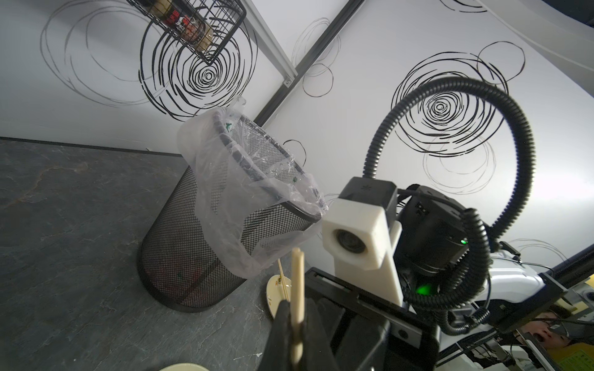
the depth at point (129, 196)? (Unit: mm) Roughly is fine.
Approx. 419 millimetres.
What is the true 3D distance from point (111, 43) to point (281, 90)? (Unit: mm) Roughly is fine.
Approx. 532 millimetres.
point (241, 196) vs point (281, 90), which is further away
Point (281, 90).
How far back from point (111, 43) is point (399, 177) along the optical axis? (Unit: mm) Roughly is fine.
Approx. 357 millimetres.
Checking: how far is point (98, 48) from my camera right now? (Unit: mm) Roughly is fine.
Approx. 361 millimetres.
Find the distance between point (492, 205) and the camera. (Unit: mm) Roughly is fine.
Approx. 652 millimetres.
